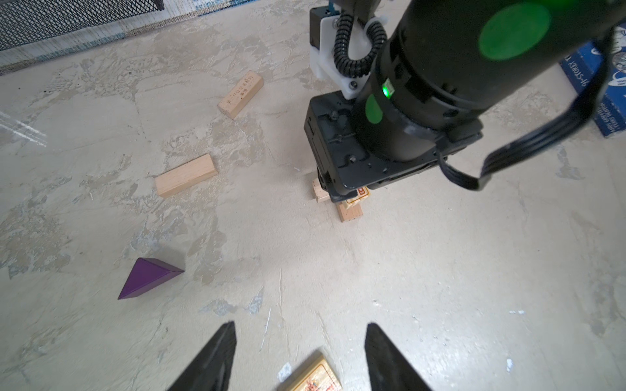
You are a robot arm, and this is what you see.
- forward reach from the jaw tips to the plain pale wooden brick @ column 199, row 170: 0.20 metres
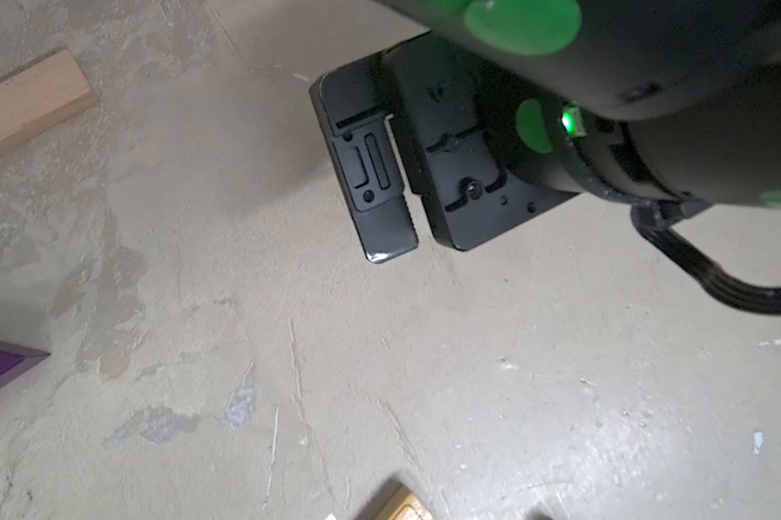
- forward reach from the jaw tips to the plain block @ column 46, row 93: 0.20 metres
